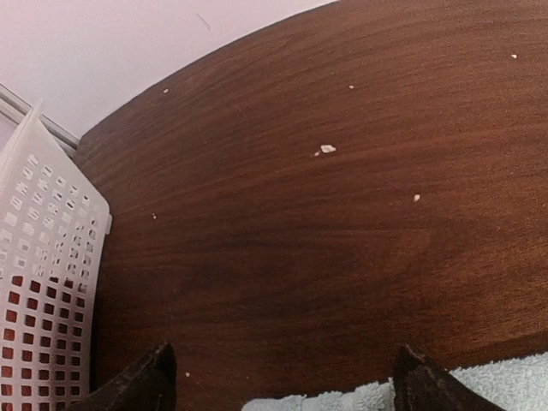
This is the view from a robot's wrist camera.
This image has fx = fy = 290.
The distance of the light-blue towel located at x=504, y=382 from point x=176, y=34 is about 36.4 centimetres.
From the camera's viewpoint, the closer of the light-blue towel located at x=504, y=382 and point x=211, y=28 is the light-blue towel located at x=504, y=382.
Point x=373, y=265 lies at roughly 11.7 centimetres from the camera.
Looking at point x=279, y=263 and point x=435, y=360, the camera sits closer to point x=435, y=360.
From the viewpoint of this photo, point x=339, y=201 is 13.6 centimetres away.
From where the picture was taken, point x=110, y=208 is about 22.7 centimetres away.
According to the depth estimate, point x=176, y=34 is 24.9 centimetres from the camera.
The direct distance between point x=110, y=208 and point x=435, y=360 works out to 26.0 centimetres.
